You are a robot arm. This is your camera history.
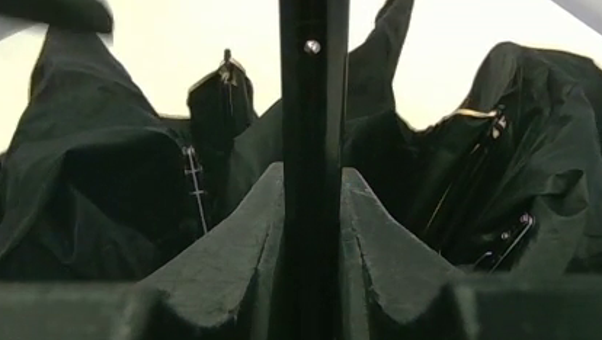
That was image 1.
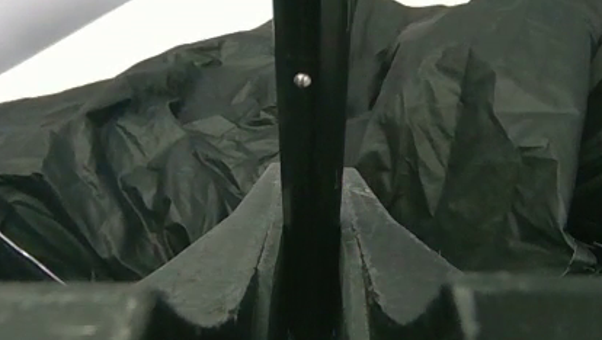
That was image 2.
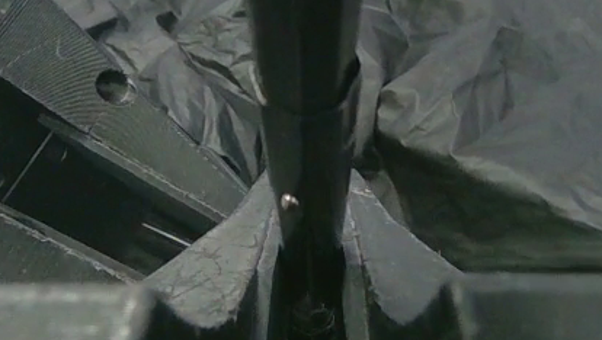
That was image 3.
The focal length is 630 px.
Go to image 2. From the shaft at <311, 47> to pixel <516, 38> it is 229 millimeters.
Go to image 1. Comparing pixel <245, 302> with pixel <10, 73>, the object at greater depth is pixel <10, 73>.
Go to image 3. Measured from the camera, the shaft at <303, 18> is 52 millimeters away.
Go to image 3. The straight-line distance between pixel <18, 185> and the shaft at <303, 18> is 127 millimeters.
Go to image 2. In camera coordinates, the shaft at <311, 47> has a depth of 85 millimeters.
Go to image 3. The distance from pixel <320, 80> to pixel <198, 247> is 44 millimeters.
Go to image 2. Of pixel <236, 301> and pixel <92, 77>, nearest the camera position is pixel <236, 301>.
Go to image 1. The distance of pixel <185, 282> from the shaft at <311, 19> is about 37 millimeters.
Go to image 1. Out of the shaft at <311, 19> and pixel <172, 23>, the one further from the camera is pixel <172, 23>.
